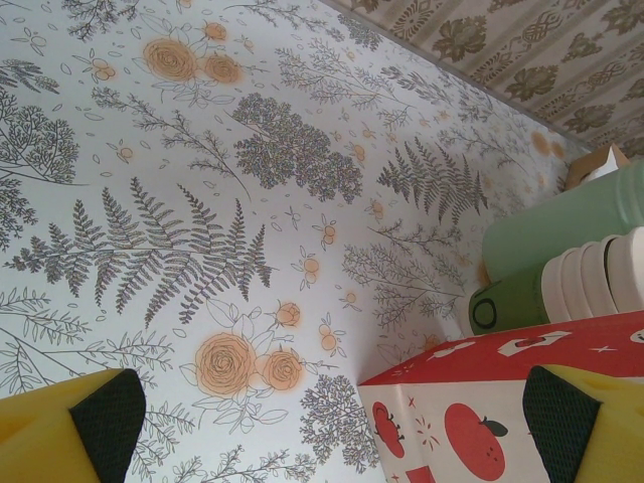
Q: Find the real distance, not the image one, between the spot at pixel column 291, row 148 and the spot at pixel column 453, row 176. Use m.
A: 0.200
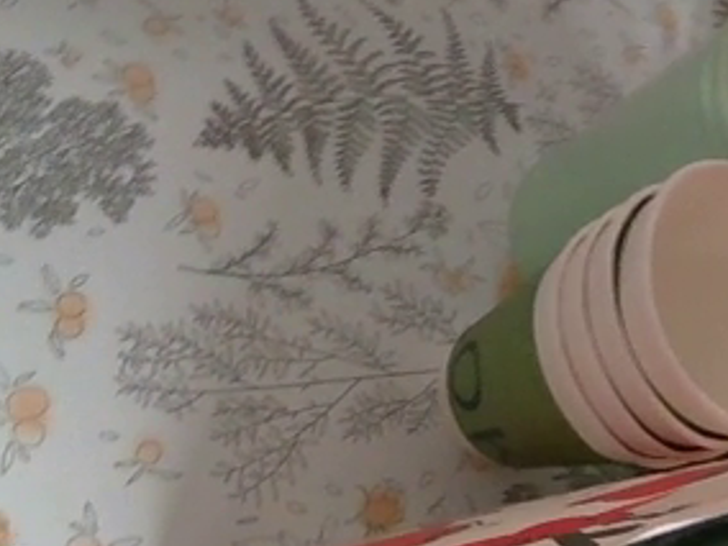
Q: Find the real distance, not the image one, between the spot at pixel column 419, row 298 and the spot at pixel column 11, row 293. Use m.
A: 0.157
